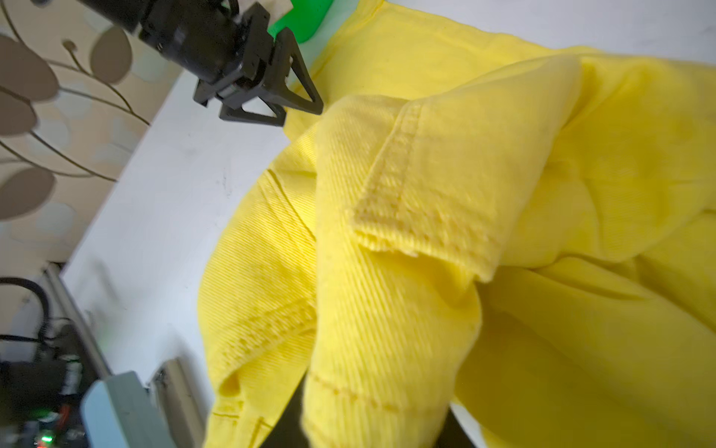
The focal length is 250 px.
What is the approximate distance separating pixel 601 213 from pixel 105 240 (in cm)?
66.2

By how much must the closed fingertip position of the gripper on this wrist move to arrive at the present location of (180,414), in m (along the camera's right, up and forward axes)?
(-0.178, -0.126, 0.147)

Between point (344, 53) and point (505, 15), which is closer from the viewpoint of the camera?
point (505, 15)

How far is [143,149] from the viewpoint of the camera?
0.494m

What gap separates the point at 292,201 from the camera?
134 millimetres

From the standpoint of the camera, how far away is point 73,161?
1.661 ft

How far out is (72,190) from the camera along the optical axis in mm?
521

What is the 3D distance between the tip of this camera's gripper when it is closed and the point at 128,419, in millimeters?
257

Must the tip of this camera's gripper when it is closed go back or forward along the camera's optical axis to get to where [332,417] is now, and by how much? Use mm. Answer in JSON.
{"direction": "back", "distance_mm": 40}

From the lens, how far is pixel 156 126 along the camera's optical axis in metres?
0.504

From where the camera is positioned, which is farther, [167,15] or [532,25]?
[532,25]

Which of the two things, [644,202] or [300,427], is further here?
[644,202]

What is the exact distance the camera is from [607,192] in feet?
0.456

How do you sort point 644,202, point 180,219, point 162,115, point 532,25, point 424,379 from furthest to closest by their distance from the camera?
point 162,115, point 180,219, point 532,25, point 644,202, point 424,379

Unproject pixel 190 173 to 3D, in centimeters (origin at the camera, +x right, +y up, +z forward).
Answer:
(-27.9, 6.6, 39.7)

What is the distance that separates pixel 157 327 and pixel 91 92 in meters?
0.489

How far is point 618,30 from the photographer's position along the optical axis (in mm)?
204

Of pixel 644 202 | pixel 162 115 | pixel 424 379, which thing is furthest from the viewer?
pixel 162 115

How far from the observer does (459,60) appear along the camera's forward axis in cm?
25.6

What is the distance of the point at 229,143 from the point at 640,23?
0.463 meters

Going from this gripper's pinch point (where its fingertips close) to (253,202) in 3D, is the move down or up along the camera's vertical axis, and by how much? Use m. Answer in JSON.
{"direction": "up", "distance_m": 0.059}

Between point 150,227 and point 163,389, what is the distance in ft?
0.792

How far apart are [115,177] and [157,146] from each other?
18.6 centimetres

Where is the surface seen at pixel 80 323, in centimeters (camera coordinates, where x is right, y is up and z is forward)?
(-44.2, -15.2, 38.7)

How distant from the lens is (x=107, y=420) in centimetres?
21.0

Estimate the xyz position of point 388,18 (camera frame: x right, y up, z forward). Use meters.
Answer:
(0.027, 0.237, 0.319)

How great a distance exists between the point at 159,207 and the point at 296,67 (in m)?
0.319
